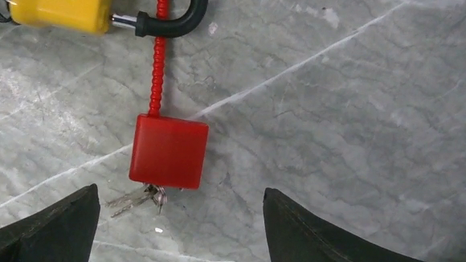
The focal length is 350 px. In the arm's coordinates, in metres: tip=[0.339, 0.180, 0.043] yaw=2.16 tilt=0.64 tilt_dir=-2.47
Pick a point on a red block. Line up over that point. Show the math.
Red block: pixel (170, 138)
Spot straight below the gripper: (182, 183)
Offset right in the image ~ -0.006 m
Offset up in the image ~ 0.022 m
Image right, in the arm's axes = (cos(yaw), sin(yaw)) = (cos(2.16), sin(2.16)) = (-0.556, 0.831)
Image up, in the arm's axes = (-sin(yaw), cos(yaw)) = (-0.831, -0.556)
Move = offset right * image right + offset up * image up = -0.006 * (-0.556, 0.831) + 0.022 * (-0.831, -0.556) = (-0.015, -0.017) m
Target = tip + move = (0.339, 0.180) + (-0.015, -0.017) = (0.324, 0.163) m
Length of the move = sqrt((-0.015)**2 + (-0.017)**2) = 0.023 m
Lined up to begin with (within 0.02 m)? 0.023 >= 0.02, so no
